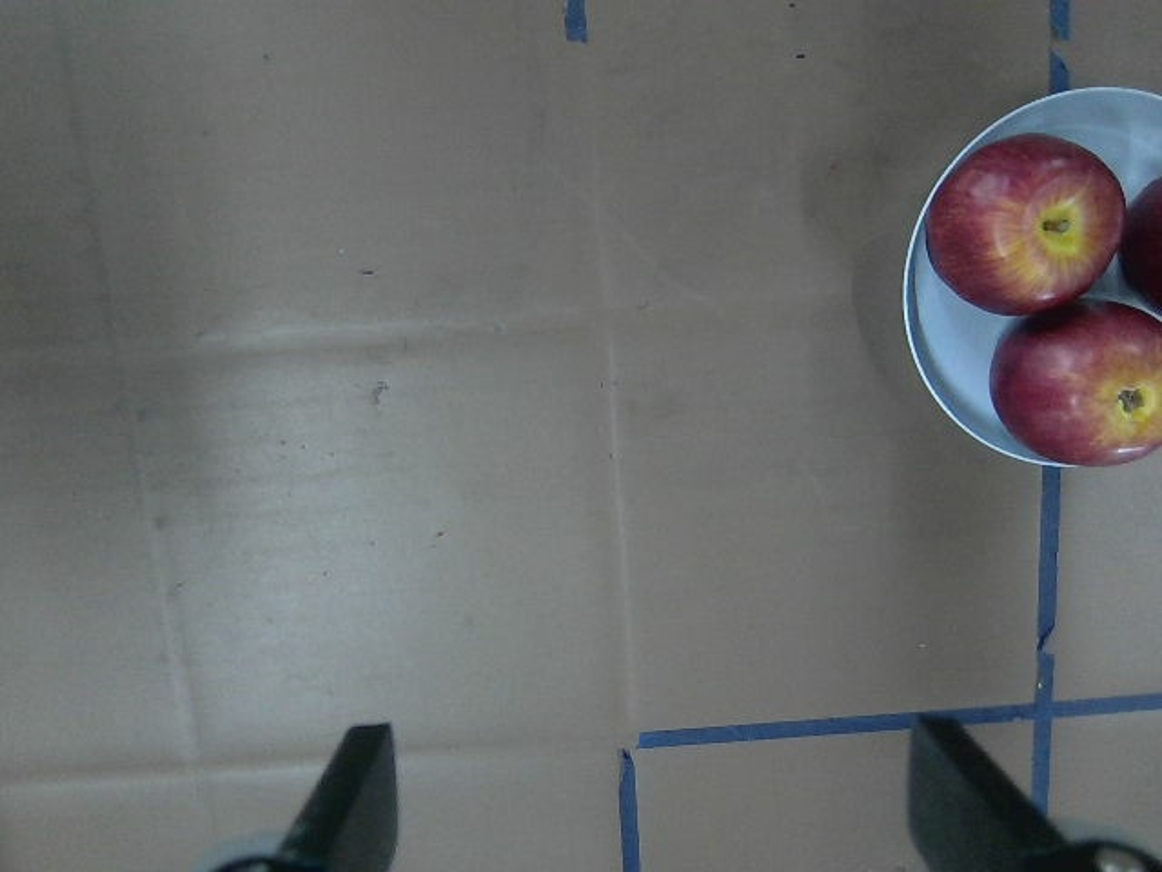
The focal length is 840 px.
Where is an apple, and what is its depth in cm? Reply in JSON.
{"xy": [1026, 218], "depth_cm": 35.4}
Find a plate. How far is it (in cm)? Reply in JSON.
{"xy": [1115, 122], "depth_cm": 40.4}
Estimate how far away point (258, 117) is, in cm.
41.4
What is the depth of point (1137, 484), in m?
0.45
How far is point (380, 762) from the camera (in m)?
0.14
